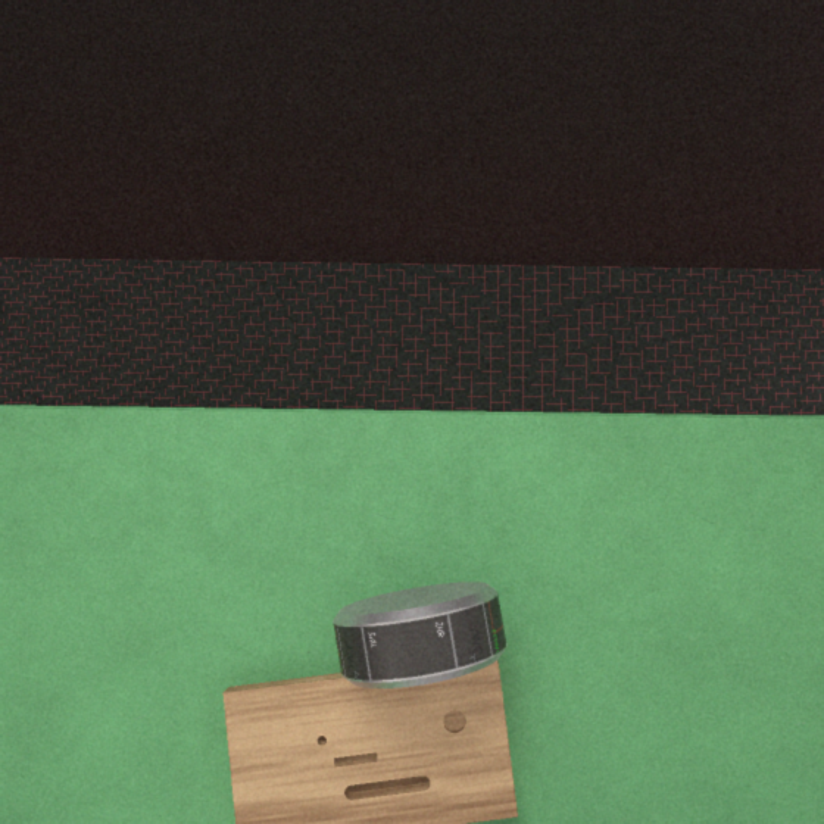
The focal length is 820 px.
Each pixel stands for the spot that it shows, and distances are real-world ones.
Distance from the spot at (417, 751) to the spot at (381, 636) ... 101 mm
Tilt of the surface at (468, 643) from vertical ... 59 degrees
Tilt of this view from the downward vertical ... 5 degrees
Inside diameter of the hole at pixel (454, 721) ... 12 mm
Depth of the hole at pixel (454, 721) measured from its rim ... 4 mm
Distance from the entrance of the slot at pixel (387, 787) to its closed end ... 12 mm
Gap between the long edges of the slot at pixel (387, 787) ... 8 mm
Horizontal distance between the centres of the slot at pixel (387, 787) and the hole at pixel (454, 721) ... 50 mm
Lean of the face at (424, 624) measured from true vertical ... 86 degrees
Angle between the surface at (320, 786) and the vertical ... 90 degrees
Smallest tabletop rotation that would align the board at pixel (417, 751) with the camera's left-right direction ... 7 degrees
